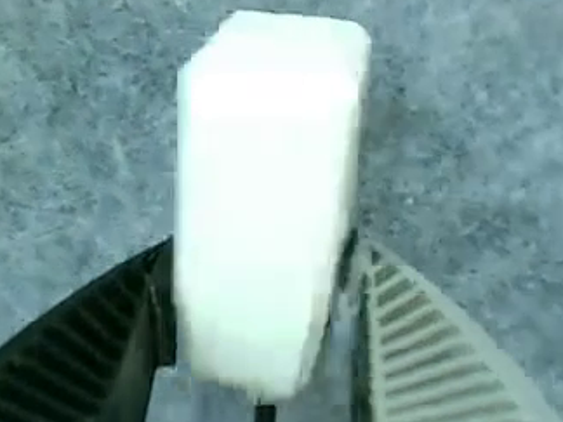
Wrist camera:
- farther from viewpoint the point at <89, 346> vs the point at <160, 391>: the point at <160, 391>
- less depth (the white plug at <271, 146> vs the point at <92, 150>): the white plug at <271, 146>
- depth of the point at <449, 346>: 10 cm
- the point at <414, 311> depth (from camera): 11 cm
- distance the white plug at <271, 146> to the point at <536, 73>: 5 cm
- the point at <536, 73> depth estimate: 12 cm
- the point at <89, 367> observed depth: 10 cm
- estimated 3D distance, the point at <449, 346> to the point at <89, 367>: 5 cm
